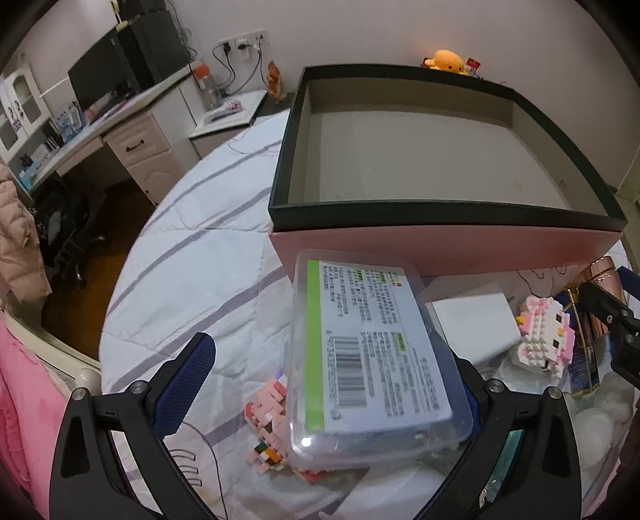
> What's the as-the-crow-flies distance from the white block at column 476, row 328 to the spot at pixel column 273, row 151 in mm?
roughly 218 millimeters
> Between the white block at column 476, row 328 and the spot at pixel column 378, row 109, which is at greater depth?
The spot at pixel column 378, row 109.
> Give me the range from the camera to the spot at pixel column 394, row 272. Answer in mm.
I'd estimate 105 millimeters.
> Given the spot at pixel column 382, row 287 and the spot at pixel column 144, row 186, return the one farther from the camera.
The spot at pixel column 144, row 186 sits farther back.
